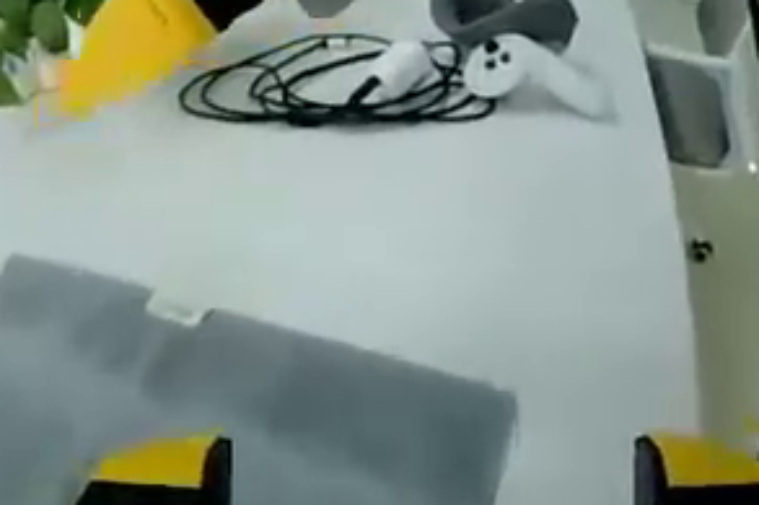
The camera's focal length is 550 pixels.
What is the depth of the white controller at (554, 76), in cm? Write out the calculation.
Physical span ≈ 12.0 cm
Edge pixels: (468, 60), (603, 86)
Span in pixels = √((603 − 468)² + (86 − 60)²) = 137 px
Depth = focal length × physical span / span in pixels = 550 × 12.0 / 137 = 48.2 cm
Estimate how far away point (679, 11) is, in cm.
120.0
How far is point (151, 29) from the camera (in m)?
0.11
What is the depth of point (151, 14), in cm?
10.6
